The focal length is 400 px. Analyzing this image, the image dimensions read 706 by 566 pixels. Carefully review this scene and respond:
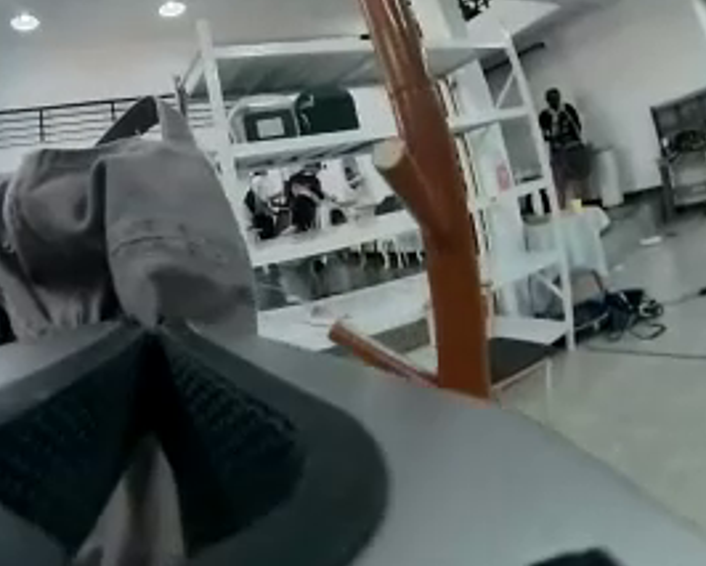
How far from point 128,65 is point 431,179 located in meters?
8.420

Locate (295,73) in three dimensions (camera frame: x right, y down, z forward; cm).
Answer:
(-22.9, -104.4, 190.1)

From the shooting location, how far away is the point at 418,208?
24.4cm

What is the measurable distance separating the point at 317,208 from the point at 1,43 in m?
7.234

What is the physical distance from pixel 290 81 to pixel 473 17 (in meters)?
4.556

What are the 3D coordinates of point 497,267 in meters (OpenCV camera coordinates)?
(0.876, -0.066, 2.700)

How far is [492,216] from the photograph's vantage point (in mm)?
3002

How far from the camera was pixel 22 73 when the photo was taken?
5196mm

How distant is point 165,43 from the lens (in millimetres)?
6304

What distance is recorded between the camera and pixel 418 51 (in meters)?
0.260

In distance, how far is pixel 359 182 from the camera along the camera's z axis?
5617 millimetres

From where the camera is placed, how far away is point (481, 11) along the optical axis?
512.4cm

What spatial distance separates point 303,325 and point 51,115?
7.360m

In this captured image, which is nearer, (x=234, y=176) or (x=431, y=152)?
(x=431, y=152)

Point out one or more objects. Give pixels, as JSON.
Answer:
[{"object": "cap", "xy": [104, 227]}]

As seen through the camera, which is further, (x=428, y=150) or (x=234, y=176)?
(x=234, y=176)

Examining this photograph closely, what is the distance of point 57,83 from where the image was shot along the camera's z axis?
561.5 centimetres

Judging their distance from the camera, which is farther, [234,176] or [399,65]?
[234,176]
